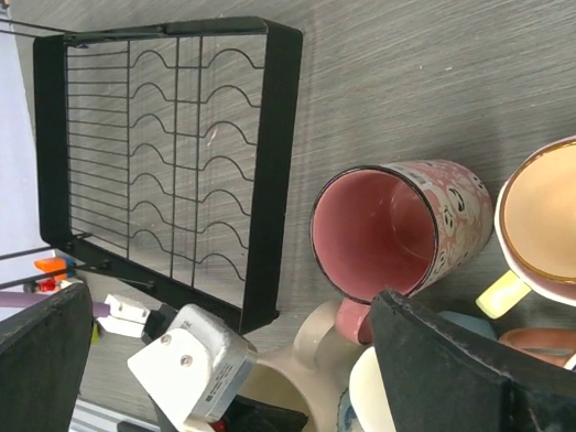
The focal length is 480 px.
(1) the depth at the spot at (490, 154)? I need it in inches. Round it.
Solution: ~14 inches
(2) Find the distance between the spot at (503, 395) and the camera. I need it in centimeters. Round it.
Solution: ~8 centimeters
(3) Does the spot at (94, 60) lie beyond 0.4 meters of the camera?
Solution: Yes
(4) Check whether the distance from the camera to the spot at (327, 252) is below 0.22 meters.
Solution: No
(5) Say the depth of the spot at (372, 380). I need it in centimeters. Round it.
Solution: ~32 centimeters
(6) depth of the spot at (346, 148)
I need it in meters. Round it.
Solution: ~0.43 meters
